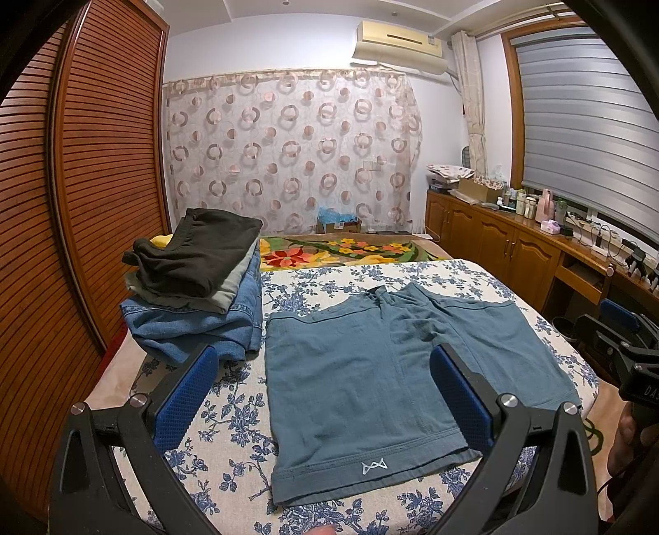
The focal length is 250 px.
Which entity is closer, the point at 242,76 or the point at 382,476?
the point at 382,476

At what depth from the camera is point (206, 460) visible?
184 mm

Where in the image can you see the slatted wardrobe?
(82, 185)

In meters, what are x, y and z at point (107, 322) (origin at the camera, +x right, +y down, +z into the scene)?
(-0.754, 0.158, 0.646)

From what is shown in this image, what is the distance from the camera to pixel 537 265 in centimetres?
114.5

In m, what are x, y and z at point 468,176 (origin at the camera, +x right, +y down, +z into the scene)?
(1.306, -0.907, 1.903)

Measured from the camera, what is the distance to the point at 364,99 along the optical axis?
1876 millimetres

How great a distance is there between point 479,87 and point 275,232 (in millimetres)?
2441

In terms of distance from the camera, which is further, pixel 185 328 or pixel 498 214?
pixel 498 214

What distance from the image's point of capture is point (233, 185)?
2.074 meters

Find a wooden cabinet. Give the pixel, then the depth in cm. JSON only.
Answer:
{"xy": [515, 247], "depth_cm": 132.2}

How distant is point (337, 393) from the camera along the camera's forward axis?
10.51 inches

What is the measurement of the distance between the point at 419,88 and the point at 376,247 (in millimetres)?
1801

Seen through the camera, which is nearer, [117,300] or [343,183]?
[117,300]

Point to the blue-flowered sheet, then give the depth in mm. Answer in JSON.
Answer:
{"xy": [231, 416], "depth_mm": 239}

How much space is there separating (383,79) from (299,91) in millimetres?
796

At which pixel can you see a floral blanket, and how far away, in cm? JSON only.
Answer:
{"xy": [338, 249], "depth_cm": 143.0}

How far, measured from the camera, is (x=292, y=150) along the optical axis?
2.022 m

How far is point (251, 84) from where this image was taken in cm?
169.7

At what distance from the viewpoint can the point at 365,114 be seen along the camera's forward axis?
1.939 metres

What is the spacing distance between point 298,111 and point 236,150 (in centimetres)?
63.8
